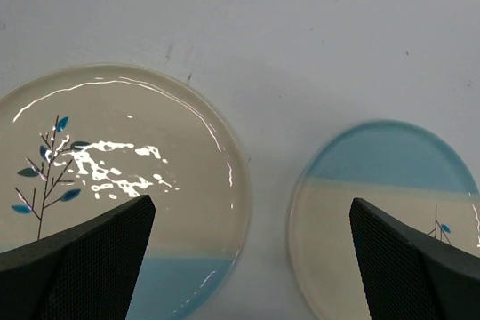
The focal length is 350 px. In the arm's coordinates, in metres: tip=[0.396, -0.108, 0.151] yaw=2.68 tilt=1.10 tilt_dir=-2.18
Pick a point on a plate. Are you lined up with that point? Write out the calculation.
Plate: pixel (88, 138)
Going straight down, the gripper lands at: (210, 215)
Error right in the image ≈ -0.095 m
Error up in the image ≈ 0.056 m
Image right, in the arm's axes = (cos(yaw), sin(yaw)) = (cos(2.68), sin(2.68)) = (-0.895, 0.445)
Image up, in the arm's axes = (-sin(yaw), cos(yaw)) = (-0.445, -0.895)
Move = error right × image right + error up × image up = -0.095 × (-0.895, 0.445) + 0.056 × (-0.445, -0.895) = (0.060, -0.092) m
Goal = tip + move = (0.396, -0.108) + (0.060, -0.092) = (0.456, -0.200) m
Length of the move = √(0.060² + (-0.092)²) = 0.110 m
Lined up (within 0.02 m)? 0.110 ≥ 0.02, so no
